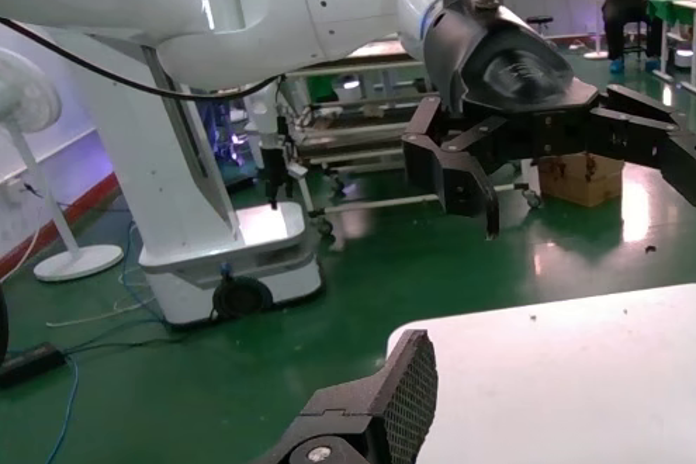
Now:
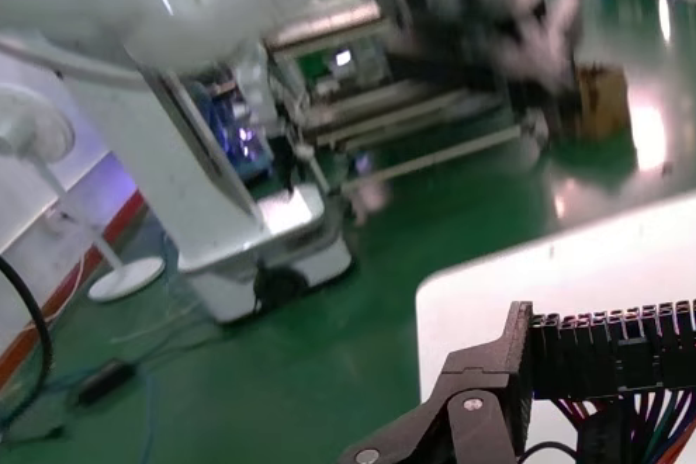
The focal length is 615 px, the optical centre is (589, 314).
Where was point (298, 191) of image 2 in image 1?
[281, 207]
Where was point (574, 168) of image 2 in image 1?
[560, 232]
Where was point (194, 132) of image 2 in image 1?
[188, 129]
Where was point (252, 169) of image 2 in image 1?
[236, 174]
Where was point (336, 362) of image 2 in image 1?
[285, 385]
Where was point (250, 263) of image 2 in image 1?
[216, 270]
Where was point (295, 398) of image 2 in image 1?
[234, 417]
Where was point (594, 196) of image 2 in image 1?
[575, 262]
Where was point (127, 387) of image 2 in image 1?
[51, 376]
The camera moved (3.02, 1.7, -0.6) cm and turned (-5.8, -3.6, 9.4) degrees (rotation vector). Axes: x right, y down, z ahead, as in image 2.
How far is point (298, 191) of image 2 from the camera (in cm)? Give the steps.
Same point in image 1: (281, 207)
Lens distortion: small
Without the rotation = (281, 207) rotated by (5.8, 3.6, -9.4) degrees = (305, 195)
Disparity in x = 305 − 298 = 7 px, too small to triangulate
Depth ≈ 270.4 cm
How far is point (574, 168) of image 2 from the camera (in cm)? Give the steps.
Same point in image 1: (560, 232)
Lens distortion: small
Without the rotation = (560, 232) rotated by (5.8, 3.6, -9.4) degrees = (580, 171)
Disparity in x = 580 − 574 = 6 px, too small to triangulate
Depth ≈ 300.2 cm
